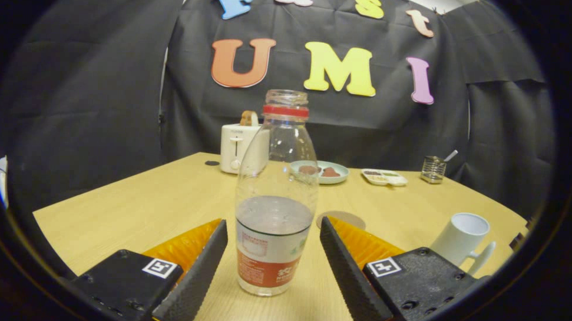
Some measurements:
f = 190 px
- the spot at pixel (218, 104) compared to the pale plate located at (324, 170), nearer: The pale plate located at (324, 170)
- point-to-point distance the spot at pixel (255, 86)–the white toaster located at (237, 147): 42.1 cm
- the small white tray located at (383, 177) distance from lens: 60.6 cm
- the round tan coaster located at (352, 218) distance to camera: 33.6 cm
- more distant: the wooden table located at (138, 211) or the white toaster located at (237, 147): The white toaster
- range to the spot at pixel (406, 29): 73.2 cm
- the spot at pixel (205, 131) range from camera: 82.7 cm
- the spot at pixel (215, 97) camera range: 79.6 cm
